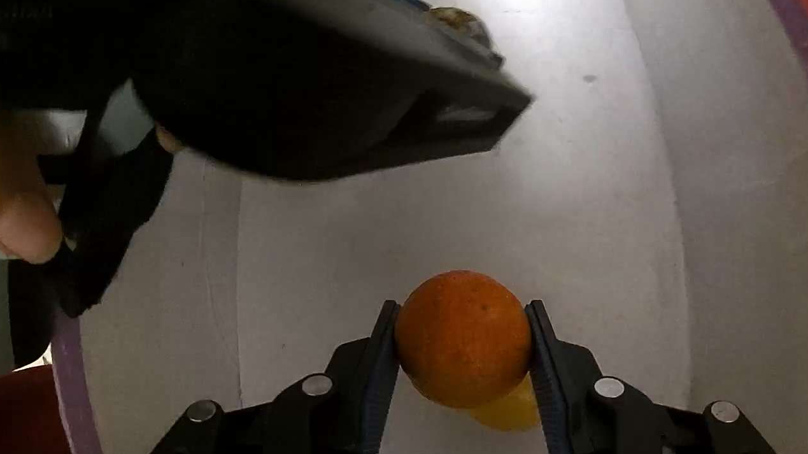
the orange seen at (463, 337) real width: 1.4 inches
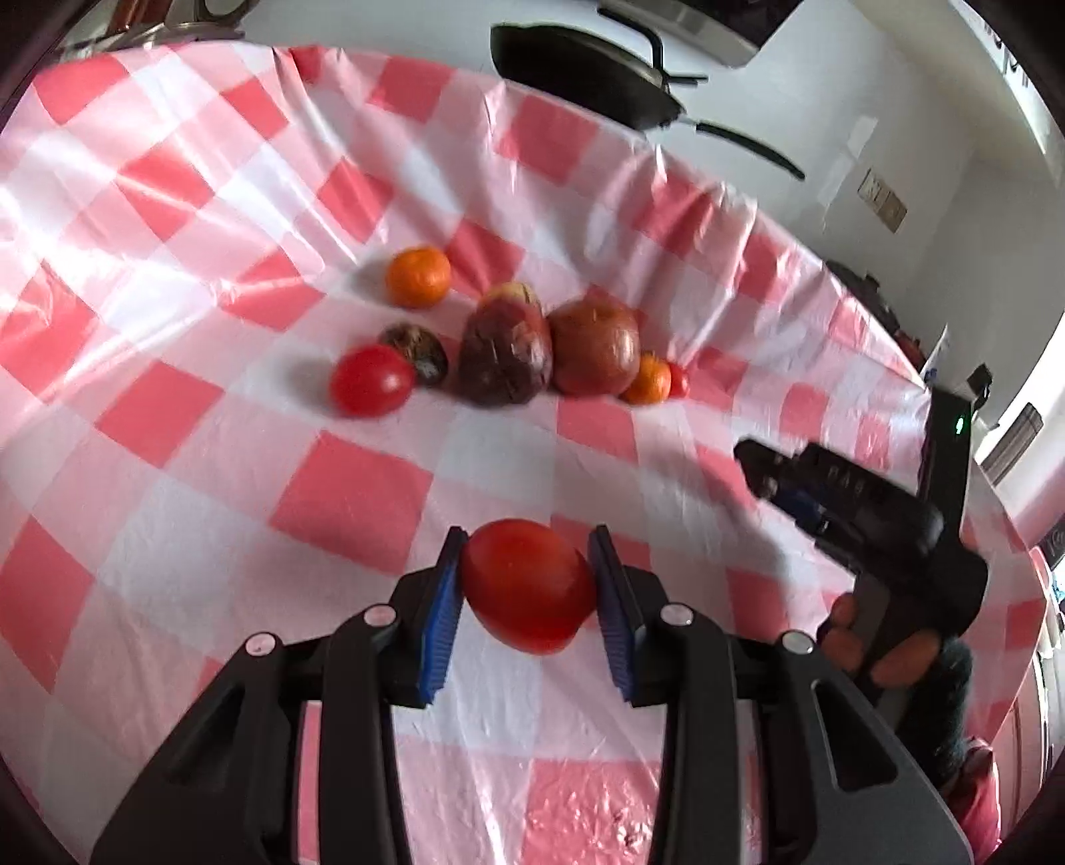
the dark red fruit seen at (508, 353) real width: 1.9 inches
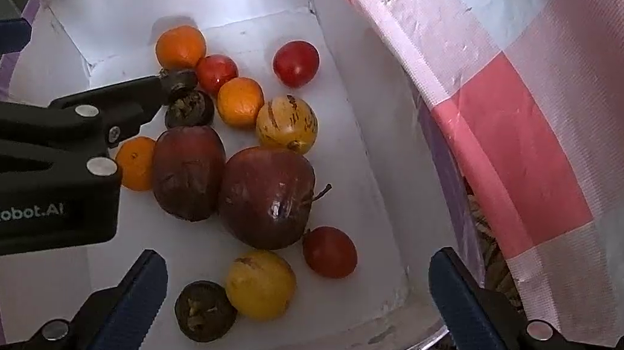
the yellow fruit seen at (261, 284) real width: 1.7 inches
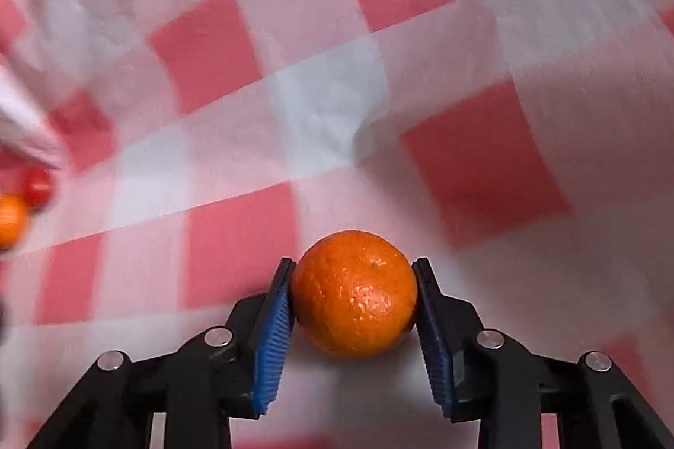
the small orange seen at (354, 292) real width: 1.4 inches
